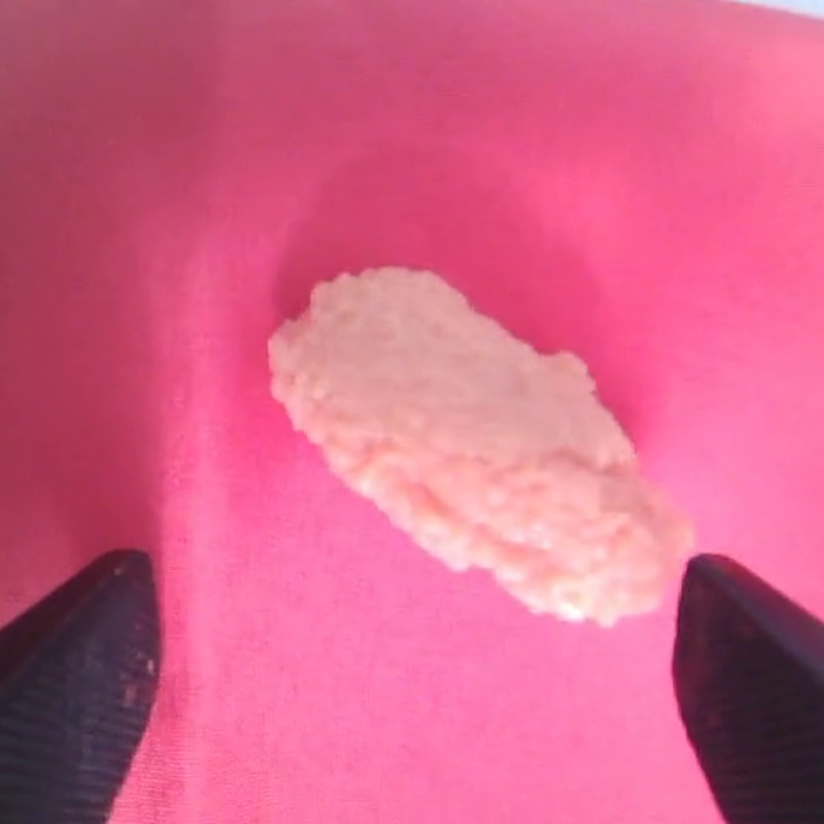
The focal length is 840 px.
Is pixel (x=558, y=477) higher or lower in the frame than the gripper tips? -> Higher.
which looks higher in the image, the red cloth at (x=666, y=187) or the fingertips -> The red cloth at (x=666, y=187).
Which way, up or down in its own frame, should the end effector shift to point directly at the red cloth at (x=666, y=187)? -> Up.
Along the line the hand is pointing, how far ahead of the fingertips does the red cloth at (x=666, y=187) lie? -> Approximately 5.3 cm.
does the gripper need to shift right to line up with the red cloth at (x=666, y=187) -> Yes
